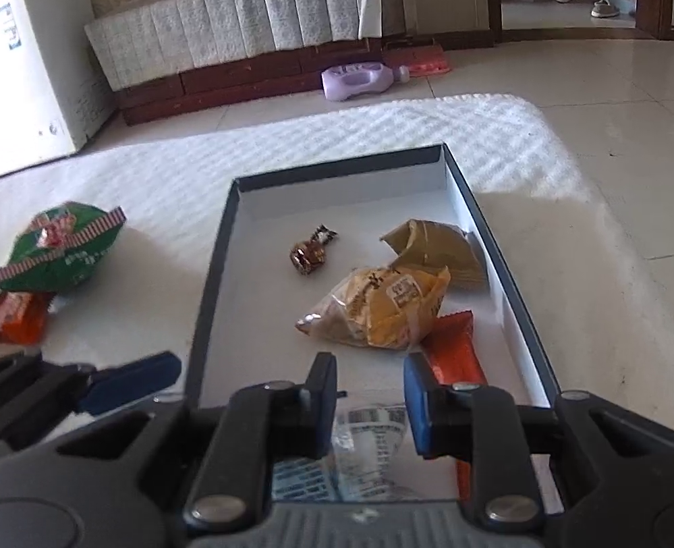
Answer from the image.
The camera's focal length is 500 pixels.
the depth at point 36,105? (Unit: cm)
173.1 centimeters
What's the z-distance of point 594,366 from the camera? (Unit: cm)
24.4 centimeters
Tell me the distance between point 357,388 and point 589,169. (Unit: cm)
121.6 centimeters
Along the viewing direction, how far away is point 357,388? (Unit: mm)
270 millimeters
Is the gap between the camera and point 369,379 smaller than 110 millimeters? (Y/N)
N
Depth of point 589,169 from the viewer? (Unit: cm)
122.0 centimeters
